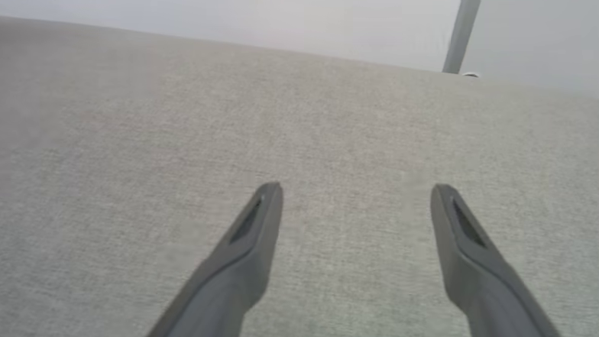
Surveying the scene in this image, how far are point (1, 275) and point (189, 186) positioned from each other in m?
0.090

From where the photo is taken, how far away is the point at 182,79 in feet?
1.056

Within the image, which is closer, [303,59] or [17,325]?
[17,325]

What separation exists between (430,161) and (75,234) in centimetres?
21.0

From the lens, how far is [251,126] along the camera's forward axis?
0.897ft

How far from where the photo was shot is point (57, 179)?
233 mm

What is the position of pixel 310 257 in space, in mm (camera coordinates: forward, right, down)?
(197, 6, 45)

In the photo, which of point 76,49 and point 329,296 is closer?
point 329,296

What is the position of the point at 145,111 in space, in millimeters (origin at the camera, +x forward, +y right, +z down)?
(284, -110, -41)

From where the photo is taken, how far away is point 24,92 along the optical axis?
303 mm

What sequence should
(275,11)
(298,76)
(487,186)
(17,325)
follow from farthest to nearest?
(275,11), (298,76), (487,186), (17,325)

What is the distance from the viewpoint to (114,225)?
0.210 metres

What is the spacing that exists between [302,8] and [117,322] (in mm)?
485

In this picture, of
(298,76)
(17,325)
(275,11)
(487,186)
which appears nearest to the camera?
(17,325)

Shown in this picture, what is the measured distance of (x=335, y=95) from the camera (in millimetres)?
314

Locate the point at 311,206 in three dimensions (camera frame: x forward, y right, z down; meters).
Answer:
(0.220, 0.007, 0.022)

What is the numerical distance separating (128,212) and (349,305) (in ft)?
0.412

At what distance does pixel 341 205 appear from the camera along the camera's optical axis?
22.1 centimetres

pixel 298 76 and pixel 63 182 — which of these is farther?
pixel 298 76

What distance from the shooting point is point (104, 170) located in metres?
0.239

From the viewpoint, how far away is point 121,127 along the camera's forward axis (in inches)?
10.54

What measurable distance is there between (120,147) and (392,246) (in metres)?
0.179
